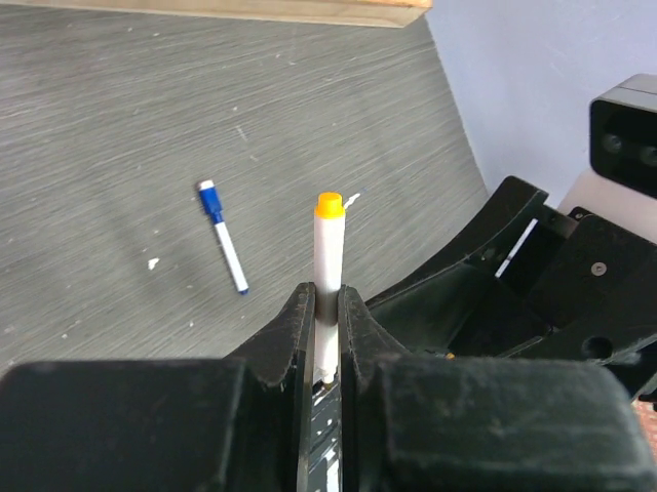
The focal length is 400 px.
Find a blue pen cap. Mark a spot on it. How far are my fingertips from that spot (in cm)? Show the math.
Where the fingertips would meet: at (322, 293), depth ≈ 14.9 cm
Blue pen cap: at (208, 194), depth ≈ 36.2 cm
Forward = object depth − fingertip depth = 36.2 − 14.9 = 21.3 cm
Right of the fingertips ≈ -10.6 cm
Down from the fingertips ≈ -6.5 cm
Straight-line distance = √(forward² + right² + down²) = √(21.3² + (-10.6)² + (-6.5)²) = 24.7 cm
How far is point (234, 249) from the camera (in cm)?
38.4
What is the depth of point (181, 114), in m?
0.364
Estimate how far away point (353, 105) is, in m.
0.495
